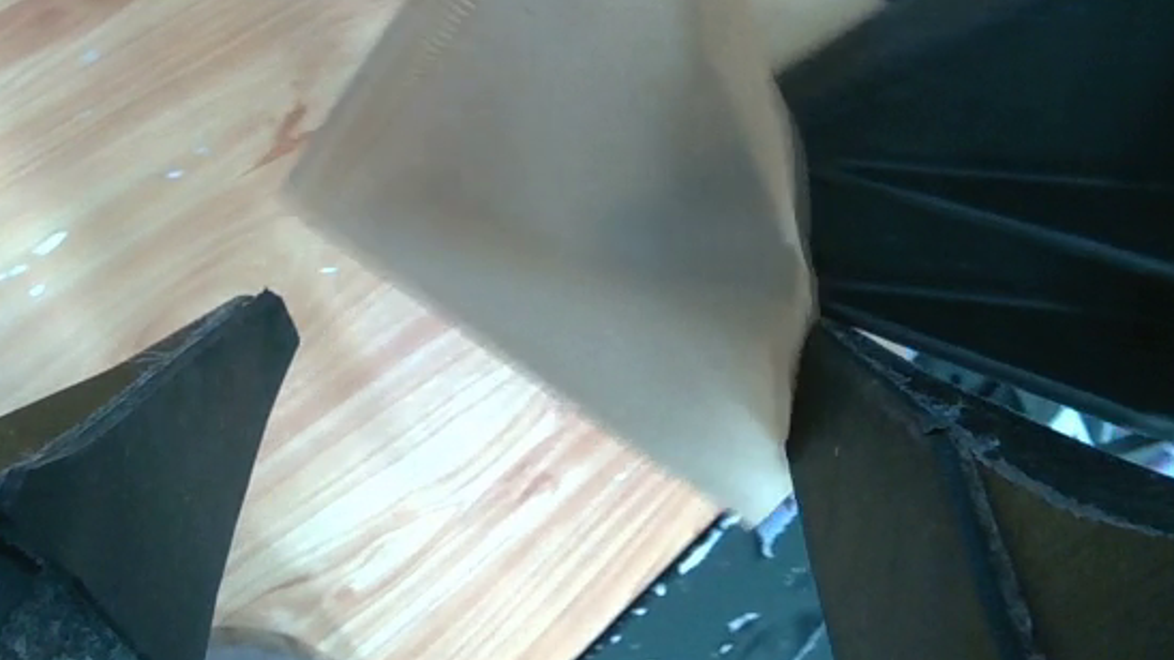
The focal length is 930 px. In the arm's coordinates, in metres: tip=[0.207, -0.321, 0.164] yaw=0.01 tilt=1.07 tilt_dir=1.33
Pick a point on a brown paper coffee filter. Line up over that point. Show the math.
Brown paper coffee filter: at (547, 166)
Where the gripper would land: (520, 316)
Offset right in the image ≈ -0.008 m (as if seen from straight overhead; perspective puts the point's pixel right of the landing spot)
Offset up in the image ≈ 0.020 m
Image right, in the arm's axes = (cos(yaw), sin(yaw)) = (cos(0.01), sin(0.01)) = (1.000, 0.010)
Image up, in the arm's axes = (-sin(yaw), cos(yaw)) = (-0.010, 1.000)
Move = offset right · image right + offset up · image up = -0.008 · (1.000, 0.010) + 0.020 · (-0.010, 1.000) = (-0.008, 0.020) m
New position = tip + move = (0.207, -0.321) + (-0.008, 0.020) = (0.199, -0.301) m
Length of the move = √((-0.008)² + 0.020²) = 0.022 m
Lined up before the move (within 0.02 m)? 0.022 ≥ 0.02, so no
